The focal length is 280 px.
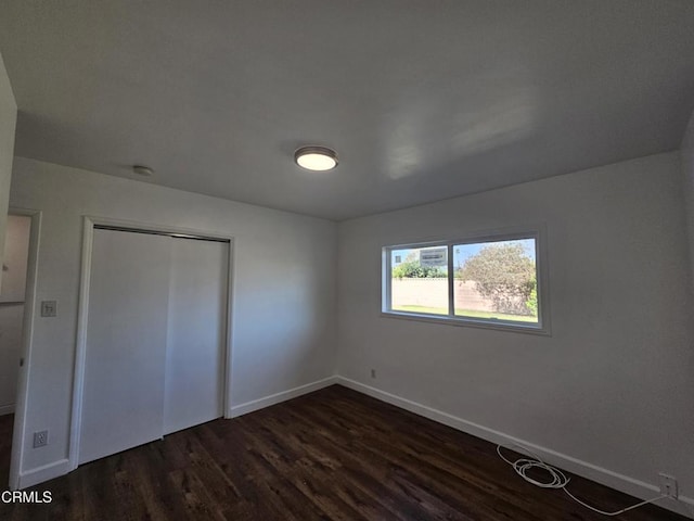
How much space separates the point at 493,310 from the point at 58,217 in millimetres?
4045

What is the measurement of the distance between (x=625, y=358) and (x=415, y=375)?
1917 millimetres

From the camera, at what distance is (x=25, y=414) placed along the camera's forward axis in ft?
7.02

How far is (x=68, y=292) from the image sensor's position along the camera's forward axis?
7.75 ft

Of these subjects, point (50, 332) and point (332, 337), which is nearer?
point (50, 332)

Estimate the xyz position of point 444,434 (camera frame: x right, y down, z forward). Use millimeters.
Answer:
(1000, 1793, 2926)

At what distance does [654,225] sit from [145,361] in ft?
14.6

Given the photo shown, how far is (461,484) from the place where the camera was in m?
2.21

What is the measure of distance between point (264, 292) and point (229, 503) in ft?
6.90

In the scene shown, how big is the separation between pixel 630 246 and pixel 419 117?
1970 mm

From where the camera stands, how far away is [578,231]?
240 cm

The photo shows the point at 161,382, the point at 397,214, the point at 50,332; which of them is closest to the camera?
the point at 50,332

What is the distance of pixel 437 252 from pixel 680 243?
192 centimetres

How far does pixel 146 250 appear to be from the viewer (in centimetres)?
282

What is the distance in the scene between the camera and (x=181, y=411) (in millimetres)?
3021

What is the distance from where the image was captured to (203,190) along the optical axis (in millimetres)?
3004

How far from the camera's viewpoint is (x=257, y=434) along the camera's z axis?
2.91 metres

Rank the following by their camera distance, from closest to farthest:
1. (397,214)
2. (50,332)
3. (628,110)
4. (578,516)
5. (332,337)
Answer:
(628,110) < (578,516) < (50,332) < (397,214) < (332,337)

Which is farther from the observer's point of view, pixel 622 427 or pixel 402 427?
pixel 402 427

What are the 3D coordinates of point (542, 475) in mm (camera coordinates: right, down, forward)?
(1587, 1746, 2303)

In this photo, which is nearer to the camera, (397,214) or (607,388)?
(607,388)

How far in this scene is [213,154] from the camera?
2154 mm

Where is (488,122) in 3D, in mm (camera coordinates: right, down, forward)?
(848, -828, 1701)
